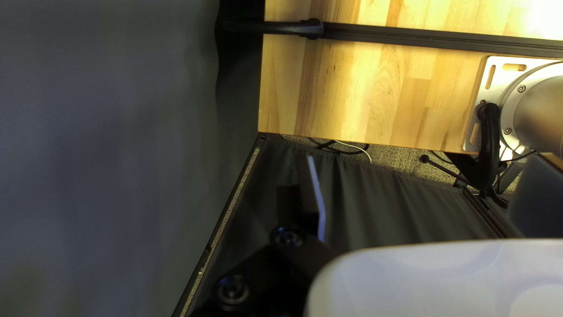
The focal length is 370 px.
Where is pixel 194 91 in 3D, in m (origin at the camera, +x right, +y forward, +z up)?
(-0.133, 0.552, 0.102)

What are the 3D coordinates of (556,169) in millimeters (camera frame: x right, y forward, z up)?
(96, 132, -4)

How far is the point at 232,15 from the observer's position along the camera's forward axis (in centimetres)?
64.4

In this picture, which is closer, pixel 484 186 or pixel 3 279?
pixel 3 279

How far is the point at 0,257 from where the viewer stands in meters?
0.25

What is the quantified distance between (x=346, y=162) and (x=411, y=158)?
0.21m

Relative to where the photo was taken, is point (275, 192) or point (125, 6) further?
point (275, 192)

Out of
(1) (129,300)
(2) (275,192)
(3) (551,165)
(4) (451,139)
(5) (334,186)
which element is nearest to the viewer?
(3) (551,165)

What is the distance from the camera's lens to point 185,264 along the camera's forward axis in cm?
62.0

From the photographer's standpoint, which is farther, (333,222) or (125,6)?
(333,222)

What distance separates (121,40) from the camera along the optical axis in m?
0.36

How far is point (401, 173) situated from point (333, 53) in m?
0.81

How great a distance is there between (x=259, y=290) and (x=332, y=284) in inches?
1.05

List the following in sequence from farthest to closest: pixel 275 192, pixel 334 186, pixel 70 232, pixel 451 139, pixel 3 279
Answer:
pixel 334 186 → pixel 275 192 → pixel 451 139 → pixel 70 232 → pixel 3 279

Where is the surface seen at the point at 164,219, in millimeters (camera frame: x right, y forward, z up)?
(-168, 514, -87)

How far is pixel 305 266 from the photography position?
0.09 metres

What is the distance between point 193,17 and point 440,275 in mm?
521

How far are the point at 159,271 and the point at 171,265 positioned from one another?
41 millimetres

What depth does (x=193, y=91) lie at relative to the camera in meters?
0.55

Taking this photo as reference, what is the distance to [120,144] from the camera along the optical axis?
0.38 metres

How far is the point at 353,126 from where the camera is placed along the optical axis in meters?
0.52

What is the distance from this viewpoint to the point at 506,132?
49.4 cm

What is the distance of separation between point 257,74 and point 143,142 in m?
0.21
